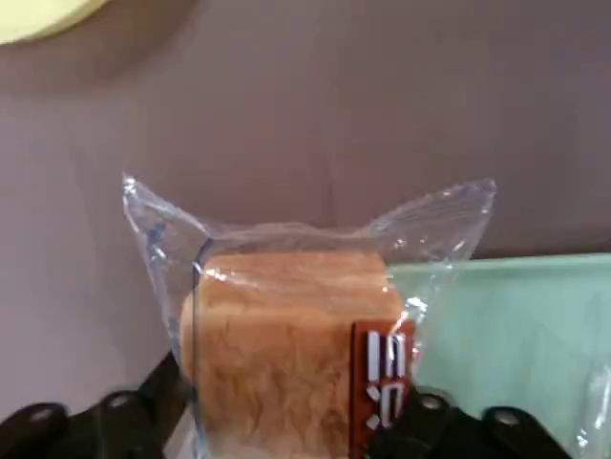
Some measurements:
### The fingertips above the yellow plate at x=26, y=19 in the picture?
No

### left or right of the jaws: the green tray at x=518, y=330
Right

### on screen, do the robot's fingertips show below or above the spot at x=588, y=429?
Above

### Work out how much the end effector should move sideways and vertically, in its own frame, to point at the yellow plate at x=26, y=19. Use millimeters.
107 mm to the left, 138 mm up

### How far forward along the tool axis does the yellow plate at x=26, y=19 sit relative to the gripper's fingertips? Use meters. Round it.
0.01 m

